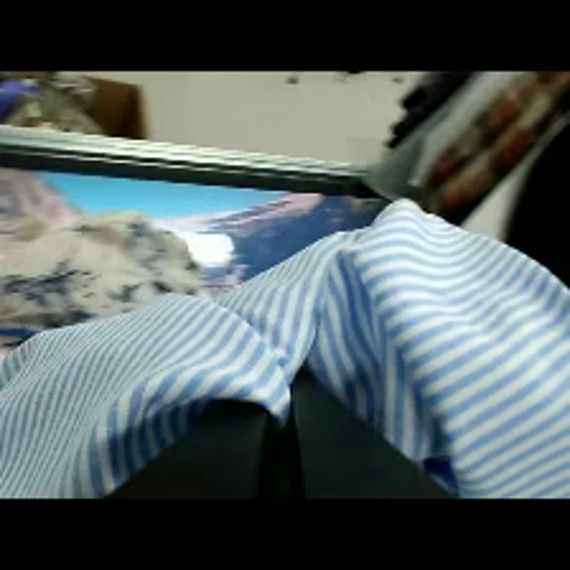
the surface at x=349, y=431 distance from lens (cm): 12.8
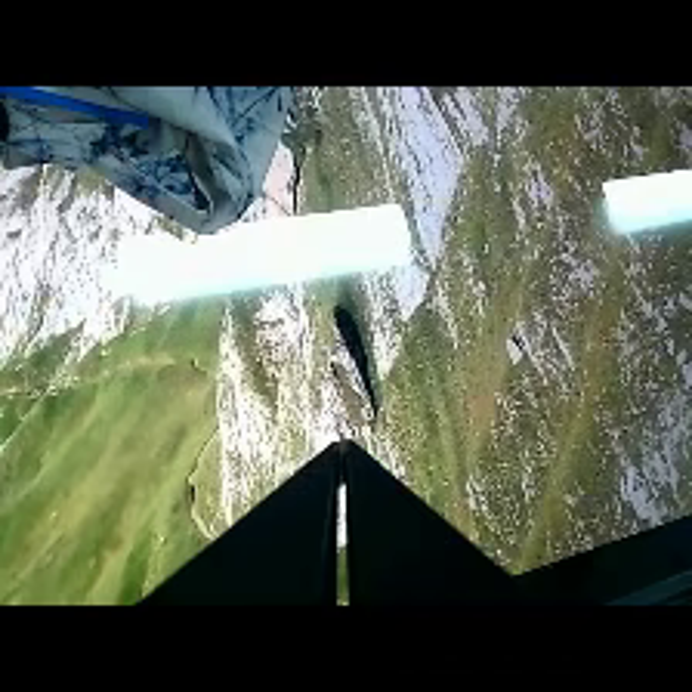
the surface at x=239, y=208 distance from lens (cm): 54.6
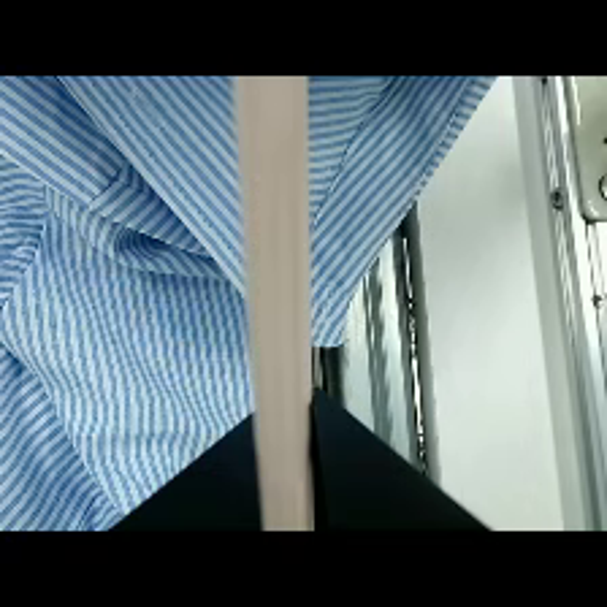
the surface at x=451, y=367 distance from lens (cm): 31.1
